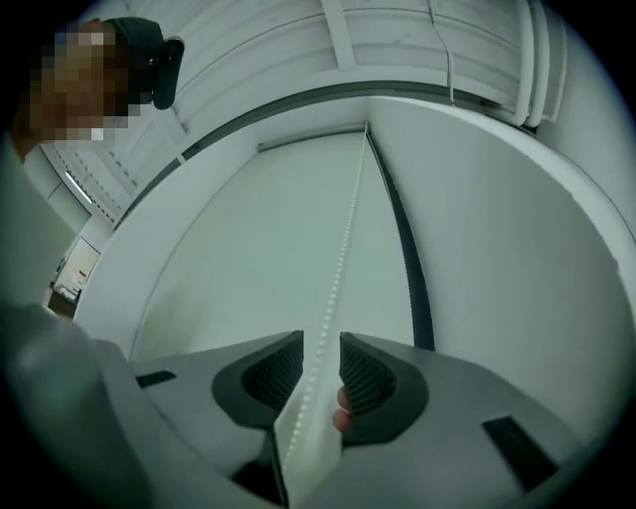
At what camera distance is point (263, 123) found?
0.823 m

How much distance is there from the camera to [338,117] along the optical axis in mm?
751

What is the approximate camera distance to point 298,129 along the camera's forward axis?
836 millimetres
